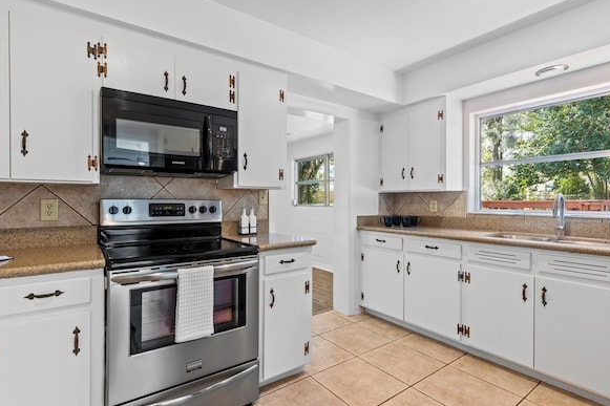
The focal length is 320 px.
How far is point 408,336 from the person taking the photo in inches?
118

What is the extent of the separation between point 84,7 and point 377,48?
7.18ft

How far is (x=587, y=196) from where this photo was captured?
2643 millimetres

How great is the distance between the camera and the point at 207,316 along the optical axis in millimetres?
1721

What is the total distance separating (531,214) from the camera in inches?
112

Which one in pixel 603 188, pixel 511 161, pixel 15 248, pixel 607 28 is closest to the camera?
pixel 15 248

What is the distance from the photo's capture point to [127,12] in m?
1.84

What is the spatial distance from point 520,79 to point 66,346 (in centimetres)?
359

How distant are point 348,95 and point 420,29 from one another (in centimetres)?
81

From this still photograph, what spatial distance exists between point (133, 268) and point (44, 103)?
100 cm

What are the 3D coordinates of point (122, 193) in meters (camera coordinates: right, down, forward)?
(-1.21, -0.06, 2.07)

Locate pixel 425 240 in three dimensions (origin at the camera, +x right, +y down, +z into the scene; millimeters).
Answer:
(1076, 338, 2892)

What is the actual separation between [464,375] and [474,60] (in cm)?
253

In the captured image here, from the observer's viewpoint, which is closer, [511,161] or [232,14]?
[232,14]

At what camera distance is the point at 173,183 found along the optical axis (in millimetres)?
2282

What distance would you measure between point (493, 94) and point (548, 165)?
2.64ft

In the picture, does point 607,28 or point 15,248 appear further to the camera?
point 607,28

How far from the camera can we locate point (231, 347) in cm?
189

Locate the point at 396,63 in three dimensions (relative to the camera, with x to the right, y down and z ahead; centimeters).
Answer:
(88, -136, 313)

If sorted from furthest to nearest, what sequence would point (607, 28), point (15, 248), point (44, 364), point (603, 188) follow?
point (603, 188) > point (607, 28) > point (15, 248) > point (44, 364)

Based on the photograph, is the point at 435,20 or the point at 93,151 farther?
the point at 435,20

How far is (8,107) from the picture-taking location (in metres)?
1.54

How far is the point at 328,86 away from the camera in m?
2.84
